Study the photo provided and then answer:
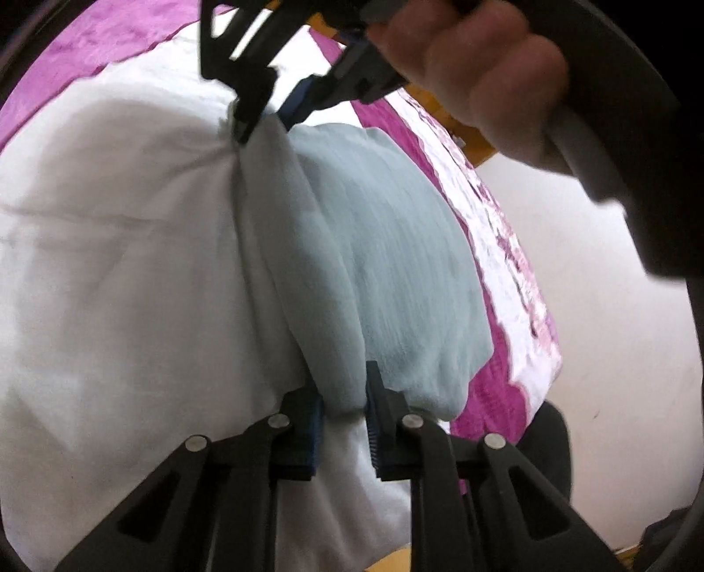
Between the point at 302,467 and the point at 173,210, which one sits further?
the point at 173,210

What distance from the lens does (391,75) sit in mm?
93

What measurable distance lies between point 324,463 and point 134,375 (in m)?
0.082

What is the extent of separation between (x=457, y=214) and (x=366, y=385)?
379 millimetres

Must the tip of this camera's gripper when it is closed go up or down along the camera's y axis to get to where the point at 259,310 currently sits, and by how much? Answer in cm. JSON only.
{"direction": "up", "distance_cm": 3.0}

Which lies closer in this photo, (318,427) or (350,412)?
(318,427)

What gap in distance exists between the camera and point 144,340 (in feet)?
0.253

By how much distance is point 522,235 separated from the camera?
1.629m

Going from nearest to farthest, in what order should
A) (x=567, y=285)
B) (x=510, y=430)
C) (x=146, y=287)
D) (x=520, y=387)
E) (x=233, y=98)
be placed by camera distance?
(x=146, y=287) < (x=233, y=98) < (x=510, y=430) < (x=520, y=387) < (x=567, y=285)

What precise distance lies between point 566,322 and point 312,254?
1916mm

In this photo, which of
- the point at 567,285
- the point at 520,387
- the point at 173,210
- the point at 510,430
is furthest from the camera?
the point at 567,285

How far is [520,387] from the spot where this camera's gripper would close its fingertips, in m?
0.274

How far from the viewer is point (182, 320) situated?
90 millimetres

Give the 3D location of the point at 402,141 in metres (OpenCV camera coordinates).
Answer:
(0.108, -0.272, 0.403)

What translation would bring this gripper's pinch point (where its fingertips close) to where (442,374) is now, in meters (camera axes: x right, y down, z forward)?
(0.060, 0.009, 0.016)

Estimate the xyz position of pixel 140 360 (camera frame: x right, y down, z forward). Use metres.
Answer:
(-0.069, 0.021, 0.073)

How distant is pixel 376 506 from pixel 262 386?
80mm

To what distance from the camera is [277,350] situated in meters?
0.111

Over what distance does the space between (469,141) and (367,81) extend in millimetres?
2481

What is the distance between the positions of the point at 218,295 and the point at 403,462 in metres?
0.092

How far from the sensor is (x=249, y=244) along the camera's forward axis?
0.398 ft

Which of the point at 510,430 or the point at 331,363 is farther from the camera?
the point at 510,430

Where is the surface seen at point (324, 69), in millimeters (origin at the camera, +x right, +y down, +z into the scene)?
(-33, -470, 406)

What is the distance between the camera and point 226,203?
127mm

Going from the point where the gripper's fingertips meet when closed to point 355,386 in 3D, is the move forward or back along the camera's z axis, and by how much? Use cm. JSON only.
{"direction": "back", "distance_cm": 3.1}

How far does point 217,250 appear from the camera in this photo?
113 millimetres

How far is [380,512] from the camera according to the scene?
10.0 cm
